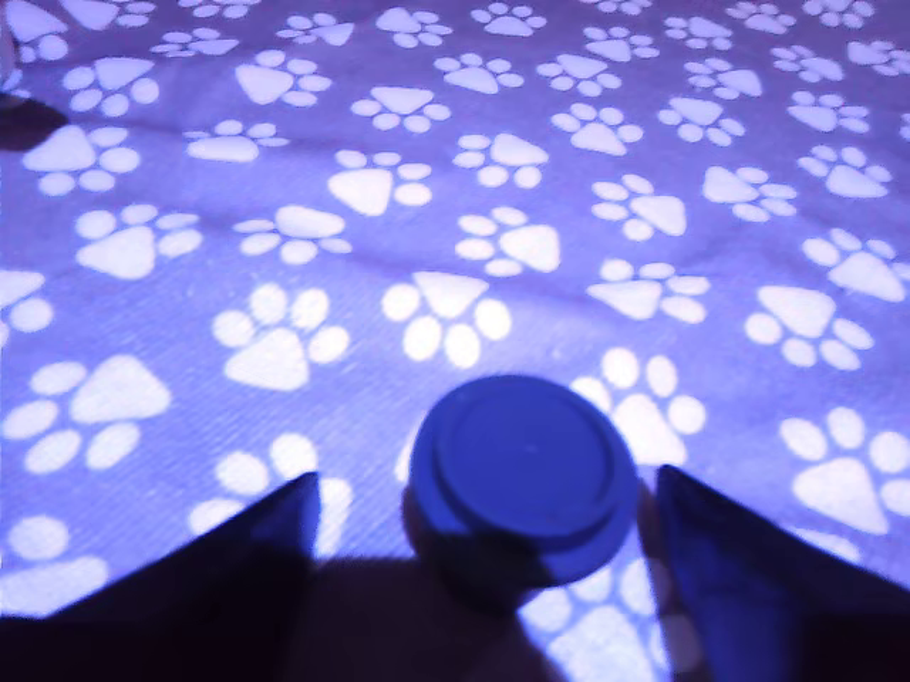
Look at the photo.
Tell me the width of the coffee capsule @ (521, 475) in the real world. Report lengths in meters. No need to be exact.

0.03 m

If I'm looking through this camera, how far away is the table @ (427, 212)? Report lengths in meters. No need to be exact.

0.20 m

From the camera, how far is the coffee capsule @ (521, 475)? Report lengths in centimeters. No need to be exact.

10 cm

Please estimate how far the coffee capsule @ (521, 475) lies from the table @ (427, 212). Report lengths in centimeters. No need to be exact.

12 cm

